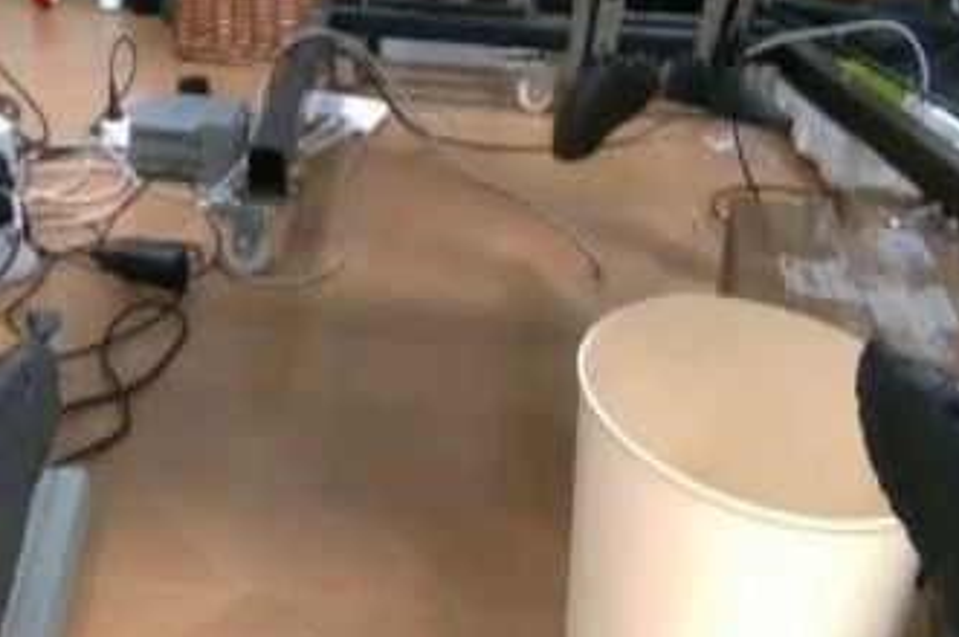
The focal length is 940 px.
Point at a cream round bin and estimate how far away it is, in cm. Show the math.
Location: (746, 563)
Opposite edges: (568, 591), (904, 609)
Size in pixels = √((904 − 568)² + (609 − 591)²) = 336 px
Physical size ≈ 19.0 cm
Distance from the camera = focal length × physical size / size in pixels = 940 × 19.0 / 336 = 53.2 cm
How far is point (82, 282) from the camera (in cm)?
125.2
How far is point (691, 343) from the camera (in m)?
0.67
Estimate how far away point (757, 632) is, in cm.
50.2
